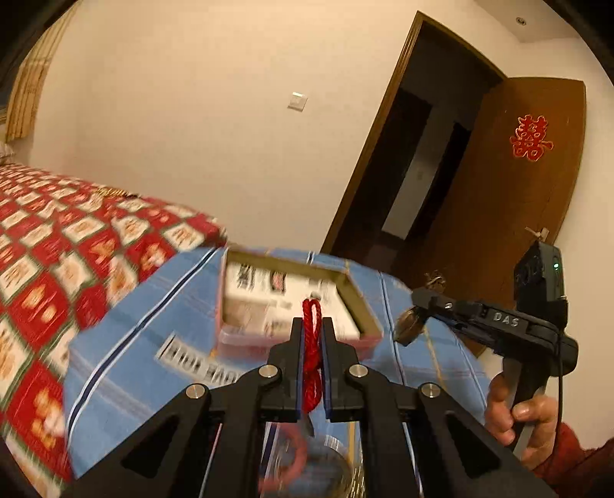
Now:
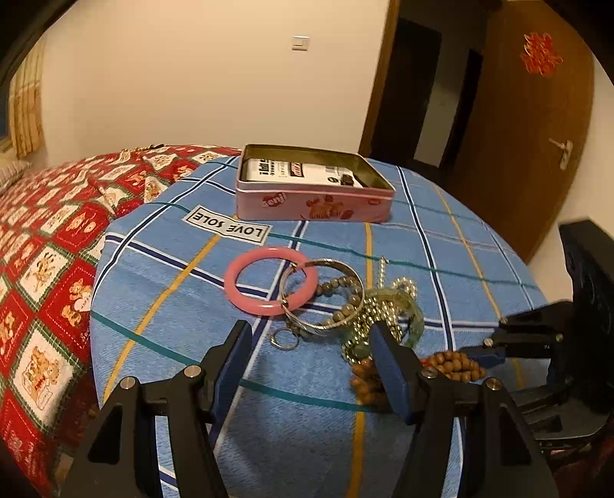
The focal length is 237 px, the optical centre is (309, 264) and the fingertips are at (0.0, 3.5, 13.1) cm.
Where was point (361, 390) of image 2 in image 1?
out of view
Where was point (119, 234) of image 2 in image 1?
[86, 360]
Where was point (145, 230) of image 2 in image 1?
[116, 366]
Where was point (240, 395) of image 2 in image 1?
out of view
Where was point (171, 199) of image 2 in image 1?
[141, 319]
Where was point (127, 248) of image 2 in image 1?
[98, 388]
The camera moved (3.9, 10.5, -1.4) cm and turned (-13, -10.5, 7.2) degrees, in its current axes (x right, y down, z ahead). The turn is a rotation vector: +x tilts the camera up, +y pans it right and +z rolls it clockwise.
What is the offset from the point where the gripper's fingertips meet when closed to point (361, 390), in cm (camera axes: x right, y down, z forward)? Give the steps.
In image 1: out of view, so can't triangulate
Depth by eye ≈ 12.6 cm
Right of the camera ≈ 3.2 cm
Down from the camera ≈ 7.7 cm
Offset = (right, down, depth) - fingertips = (3.2, 7.7, 12.6) - (0.0, 3.5, 13.1) = (3.2, 4.2, -0.5) cm
Would closing now pinch that exact spot? no
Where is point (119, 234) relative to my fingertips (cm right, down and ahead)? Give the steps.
In image 1: (86, 360)
Lens distortion: too large to triangulate
Depth by eye ≈ 18.2 cm
Right of the camera ≈ -19.4 cm
Down from the camera ≈ -3.1 cm
Offset = (right, down, depth) - fingertips = (-19.4, -3.1, 18.2) - (0.0, 3.5, 13.1) = (-19.4, -6.6, 5.1) cm
Would closing now pinch that exact spot? no
